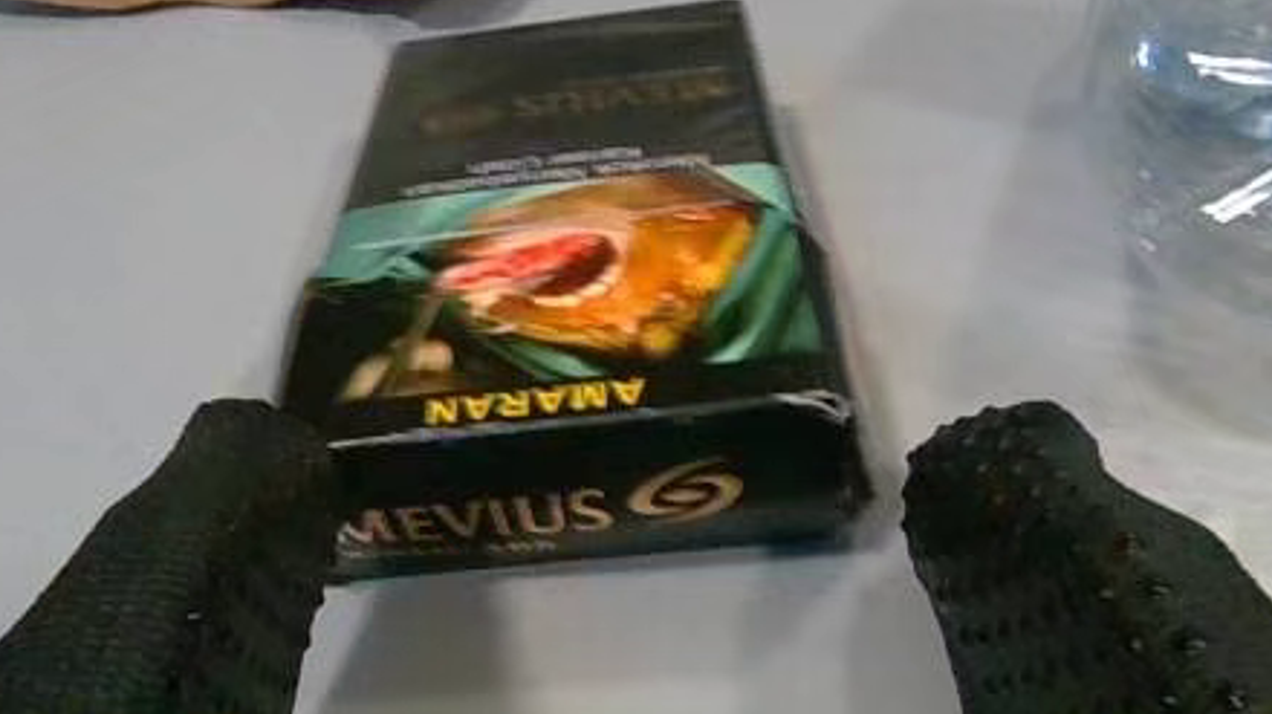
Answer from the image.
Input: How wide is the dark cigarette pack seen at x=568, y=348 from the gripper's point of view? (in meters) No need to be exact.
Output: 0.06 meters
